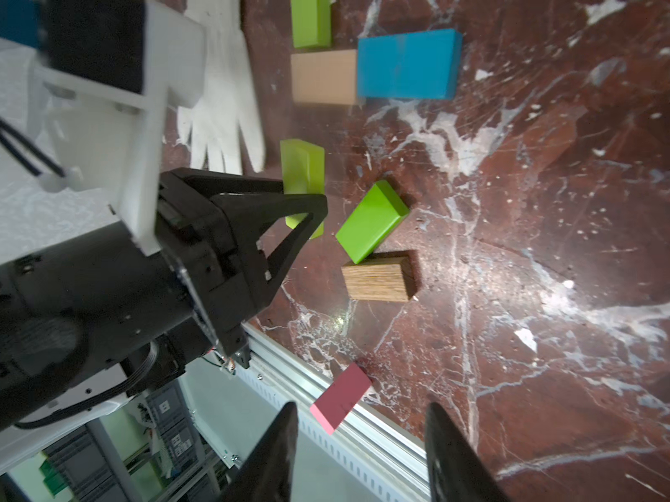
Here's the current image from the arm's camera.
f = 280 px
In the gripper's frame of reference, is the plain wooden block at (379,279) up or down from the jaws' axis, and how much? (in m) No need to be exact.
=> 0.03 m down.
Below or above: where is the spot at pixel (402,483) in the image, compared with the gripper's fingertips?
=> Below.
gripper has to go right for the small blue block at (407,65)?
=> Yep.
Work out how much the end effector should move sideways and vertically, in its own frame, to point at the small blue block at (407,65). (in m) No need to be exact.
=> 0.02 m to the right / 0.10 m up.
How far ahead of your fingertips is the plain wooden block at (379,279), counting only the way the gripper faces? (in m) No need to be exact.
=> Around 0.13 m.
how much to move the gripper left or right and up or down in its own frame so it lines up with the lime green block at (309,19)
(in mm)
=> 36 mm to the left / 133 mm up.
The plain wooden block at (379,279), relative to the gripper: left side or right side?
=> Right.
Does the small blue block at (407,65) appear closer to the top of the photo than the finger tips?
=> Yep.
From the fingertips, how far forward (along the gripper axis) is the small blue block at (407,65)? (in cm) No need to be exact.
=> Around 12 cm.
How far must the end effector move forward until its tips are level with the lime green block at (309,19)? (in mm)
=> Around 169 mm.
